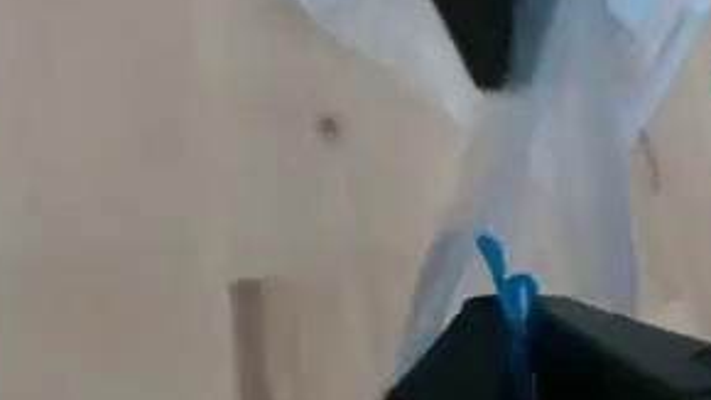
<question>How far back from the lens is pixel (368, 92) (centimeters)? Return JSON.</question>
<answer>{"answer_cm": 30.5}</answer>
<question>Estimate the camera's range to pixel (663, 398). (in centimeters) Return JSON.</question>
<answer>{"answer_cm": 6.3}</answer>
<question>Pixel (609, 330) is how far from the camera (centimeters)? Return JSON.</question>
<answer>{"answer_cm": 8.5}</answer>
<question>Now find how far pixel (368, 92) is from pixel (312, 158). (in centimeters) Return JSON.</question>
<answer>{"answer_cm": 3.8}</answer>
